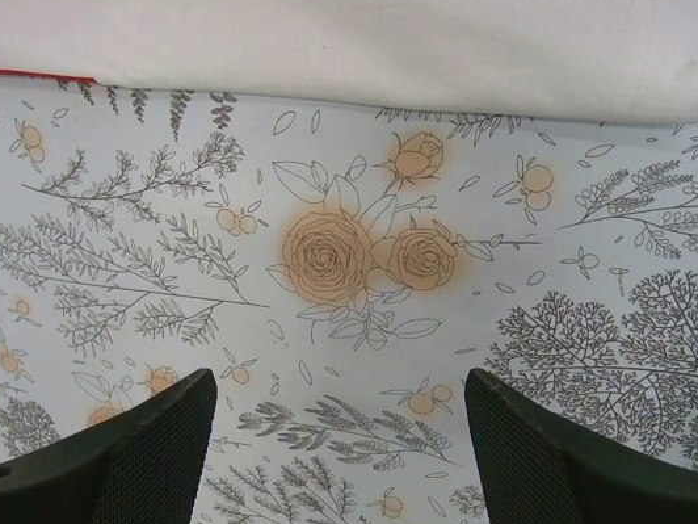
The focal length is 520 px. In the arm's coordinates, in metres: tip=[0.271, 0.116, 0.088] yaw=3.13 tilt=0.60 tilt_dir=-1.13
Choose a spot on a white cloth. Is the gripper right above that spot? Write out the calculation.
White cloth: pixel (598, 57)
Where the gripper would land: (393, 300)
Gap right in the image ≈ 0.065 m
Gap up in the image ≈ 0.091 m
Image right, in the arm's axes = (cos(yaw), sin(yaw)) = (cos(3.13), sin(3.13)) = (-1.000, 0.012)
Image up, in the arm's axes = (-sin(yaw), cos(yaw)) = (-0.012, -1.000)
Move = gap right × image right + gap up × image up = 0.065 × (-1.000, 0.012) + 0.091 × (-0.012, -1.000) = (-0.066, -0.090) m
Goal = tip + move = (0.271, 0.116) + (-0.066, -0.090) = (0.205, 0.026) m
Length of the move = √((-0.066)² + (-0.090)²) = 0.112 m
Lined up (within 0.02 m)? 0.112 ≥ 0.02, so no
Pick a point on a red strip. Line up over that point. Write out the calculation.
Red strip: pixel (9, 71)
Where the gripper would land: (393, 300)
Gap right in the image ≈ -0.171 m
Gap up in the image ≈ 0.093 m
Image right, in the arm's axes = (cos(yaw), sin(yaw)) = (cos(3.13), sin(3.13)) = (-1.000, 0.012)
Image up, in the arm's axes = (-sin(yaw), cos(yaw)) = (-0.012, -1.000)
Move = gap right × image right + gap up × image up = -0.171 × (-1.000, 0.012) + 0.093 × (-0.012, -1.000) = (0.170, -0.095) m
Goal = tip + move = (0.271, 0.116) + (0.170, -0.095) = (0.441, 0.021) m
Length of the move = √(0.170² + (-0.095)²) = 0.195 m
Lined up to begin with (within 0.02 m)? 0.195 ≥ 0.02, so no
